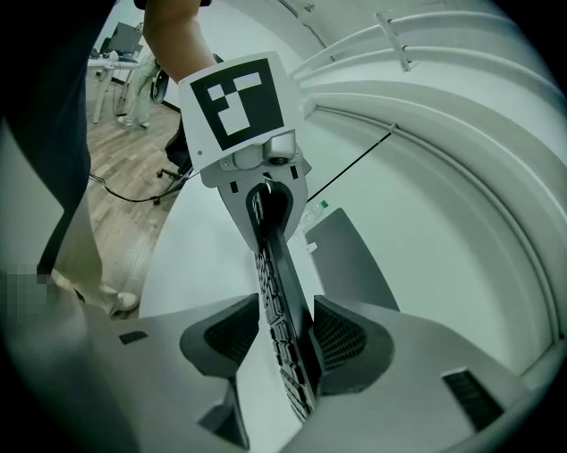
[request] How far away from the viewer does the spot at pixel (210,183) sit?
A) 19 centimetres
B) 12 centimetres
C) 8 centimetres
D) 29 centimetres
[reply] B)
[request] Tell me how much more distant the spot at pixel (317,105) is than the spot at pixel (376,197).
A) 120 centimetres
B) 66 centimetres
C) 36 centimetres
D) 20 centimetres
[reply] A)
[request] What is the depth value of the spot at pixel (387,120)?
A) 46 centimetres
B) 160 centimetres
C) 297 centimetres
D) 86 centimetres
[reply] D)
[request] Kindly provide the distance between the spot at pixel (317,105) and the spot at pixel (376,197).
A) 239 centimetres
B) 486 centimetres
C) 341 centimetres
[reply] A)
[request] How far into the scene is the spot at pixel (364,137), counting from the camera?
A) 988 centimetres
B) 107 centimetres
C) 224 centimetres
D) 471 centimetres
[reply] B)
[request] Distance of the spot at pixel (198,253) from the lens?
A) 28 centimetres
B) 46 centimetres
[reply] A)
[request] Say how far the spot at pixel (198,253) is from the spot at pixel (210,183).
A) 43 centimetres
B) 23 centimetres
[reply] B)
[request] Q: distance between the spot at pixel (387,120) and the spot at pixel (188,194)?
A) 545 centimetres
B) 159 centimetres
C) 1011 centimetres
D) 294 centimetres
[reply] B)
